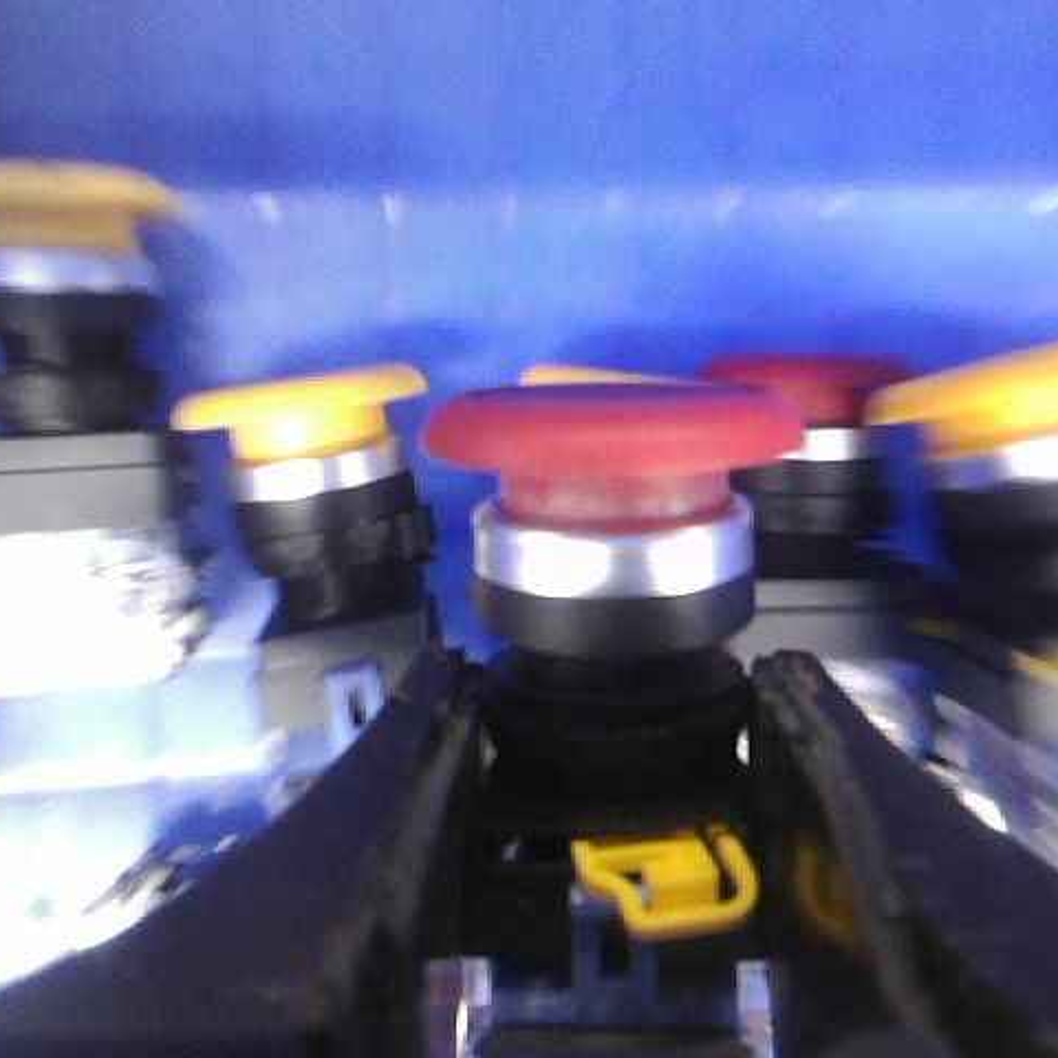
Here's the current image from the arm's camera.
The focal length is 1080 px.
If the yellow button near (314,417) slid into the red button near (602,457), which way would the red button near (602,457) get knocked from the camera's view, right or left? right
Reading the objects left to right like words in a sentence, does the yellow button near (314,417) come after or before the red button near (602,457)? before
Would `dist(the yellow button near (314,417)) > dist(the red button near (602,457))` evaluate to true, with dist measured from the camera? yes
